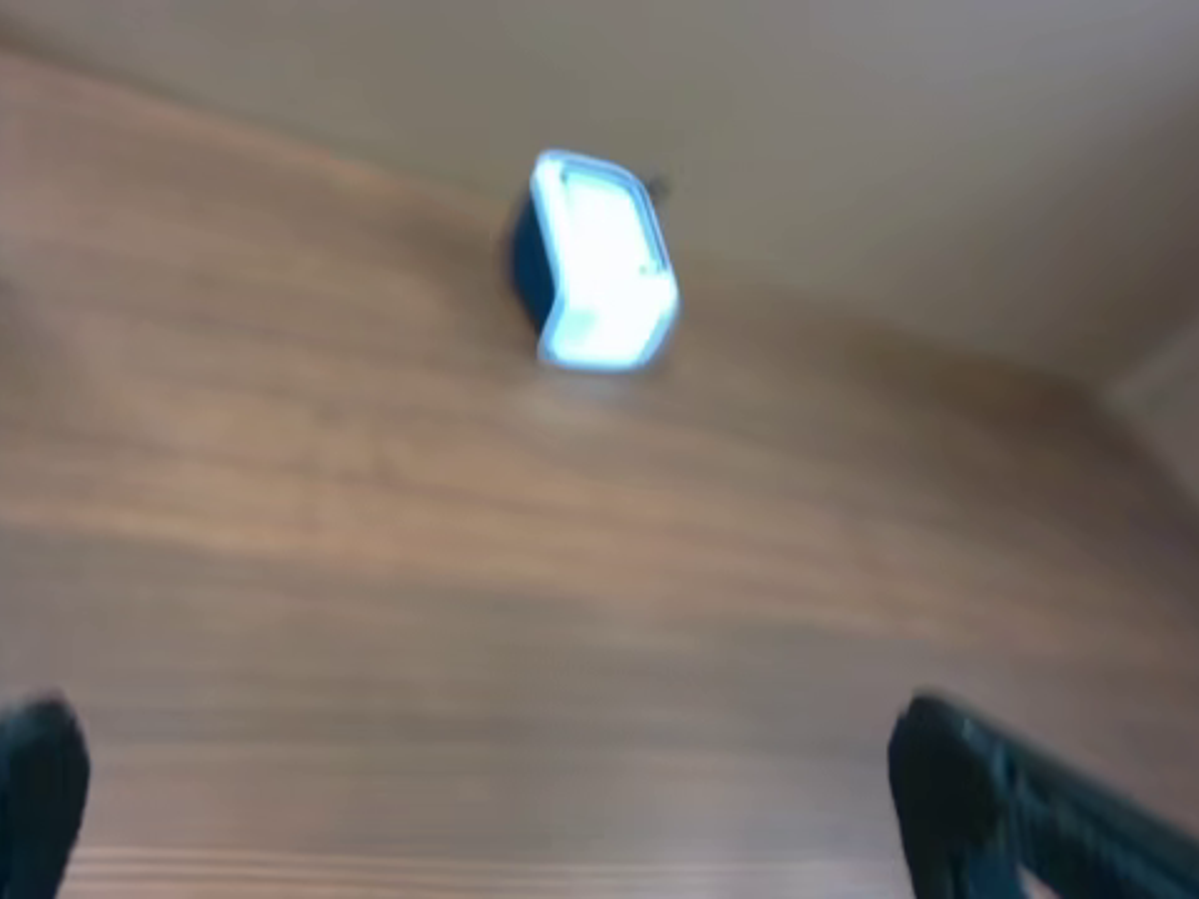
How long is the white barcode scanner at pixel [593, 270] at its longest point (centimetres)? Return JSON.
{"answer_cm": 15.2}
